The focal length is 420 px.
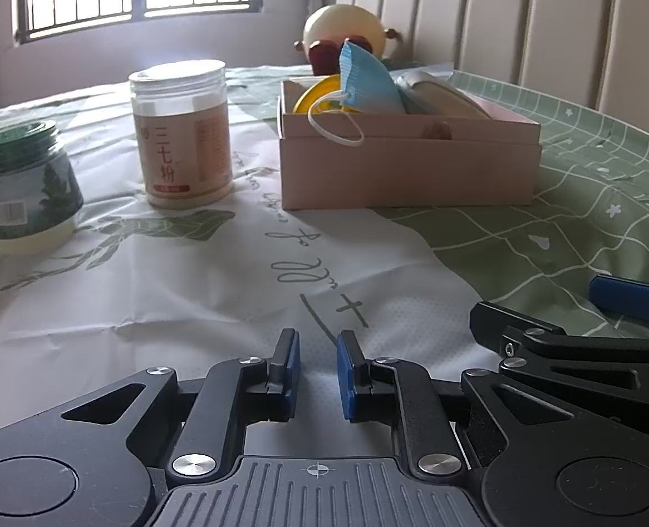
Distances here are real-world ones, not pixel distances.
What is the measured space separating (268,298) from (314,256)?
0.137ft

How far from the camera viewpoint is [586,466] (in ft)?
0.174

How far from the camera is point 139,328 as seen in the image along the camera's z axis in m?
0.168

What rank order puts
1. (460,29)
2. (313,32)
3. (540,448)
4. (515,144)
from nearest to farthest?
(540,448) < (515,144) < (460,29) < (313,32)

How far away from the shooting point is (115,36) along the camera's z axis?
171.6cm

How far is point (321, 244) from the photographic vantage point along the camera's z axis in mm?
234

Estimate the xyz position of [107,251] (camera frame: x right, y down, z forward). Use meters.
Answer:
(-0.131, -0.006, 0.229)

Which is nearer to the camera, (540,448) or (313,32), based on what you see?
(540,448)

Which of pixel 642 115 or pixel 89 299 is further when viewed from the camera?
pixel 642 115

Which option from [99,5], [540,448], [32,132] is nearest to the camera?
[540,448]

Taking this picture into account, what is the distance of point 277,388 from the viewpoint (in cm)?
10.3

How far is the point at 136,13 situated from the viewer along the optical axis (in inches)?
68.82

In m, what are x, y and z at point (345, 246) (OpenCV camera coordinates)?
(0.012, -0.010, 0.233)

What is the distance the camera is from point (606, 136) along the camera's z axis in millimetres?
527

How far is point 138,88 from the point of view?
0.256 meters

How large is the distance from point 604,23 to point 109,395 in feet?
2.476

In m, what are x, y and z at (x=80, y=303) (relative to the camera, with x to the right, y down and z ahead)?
(-0.122, 0.021, 0.184)

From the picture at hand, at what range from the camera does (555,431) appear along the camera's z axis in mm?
63

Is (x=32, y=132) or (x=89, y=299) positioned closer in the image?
(x=89, y=299)

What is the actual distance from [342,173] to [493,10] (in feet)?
2.286

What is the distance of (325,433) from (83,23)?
7.763 ft

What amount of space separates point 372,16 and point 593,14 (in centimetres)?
62.3

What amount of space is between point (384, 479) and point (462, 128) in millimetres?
258
